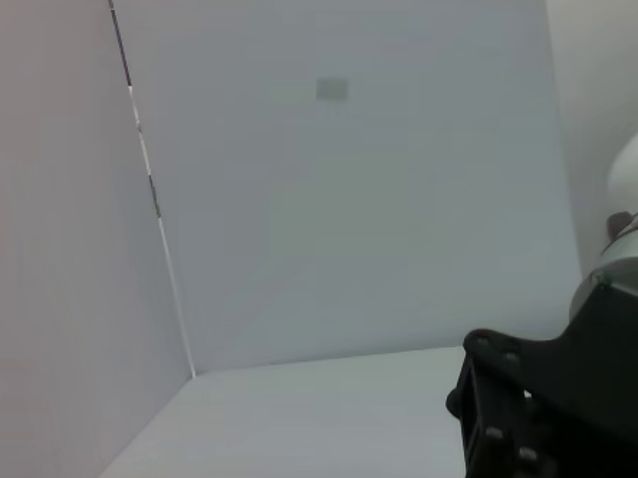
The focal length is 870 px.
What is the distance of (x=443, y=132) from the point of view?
839 millimetres

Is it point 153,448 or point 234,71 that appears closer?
point 153,448

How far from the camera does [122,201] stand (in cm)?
85.2

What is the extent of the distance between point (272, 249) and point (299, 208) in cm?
5.3

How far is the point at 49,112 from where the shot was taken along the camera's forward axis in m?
0.742

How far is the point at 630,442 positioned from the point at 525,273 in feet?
1.952

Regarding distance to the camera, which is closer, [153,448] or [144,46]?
[153,448]

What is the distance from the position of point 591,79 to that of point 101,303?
219.8 centimetres

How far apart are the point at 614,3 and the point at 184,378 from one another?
2.058 meters

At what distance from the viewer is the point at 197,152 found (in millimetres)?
900

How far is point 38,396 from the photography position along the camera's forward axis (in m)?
0.669

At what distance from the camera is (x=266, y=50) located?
859 mm

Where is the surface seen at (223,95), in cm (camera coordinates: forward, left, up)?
(87.9, 9.6, 14.5)

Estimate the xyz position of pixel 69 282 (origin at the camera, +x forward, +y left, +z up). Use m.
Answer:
(0.736, 0.210, -0.036)

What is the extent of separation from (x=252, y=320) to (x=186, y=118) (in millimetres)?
223

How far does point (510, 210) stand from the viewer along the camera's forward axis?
0.841 m

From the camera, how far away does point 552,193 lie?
2.720 ft

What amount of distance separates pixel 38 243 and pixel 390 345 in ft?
1.223

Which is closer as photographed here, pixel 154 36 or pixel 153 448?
pixel 153 448

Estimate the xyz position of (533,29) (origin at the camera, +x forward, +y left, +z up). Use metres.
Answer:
(0.800, -0.195, 0.191)

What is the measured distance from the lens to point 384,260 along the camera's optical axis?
880mm
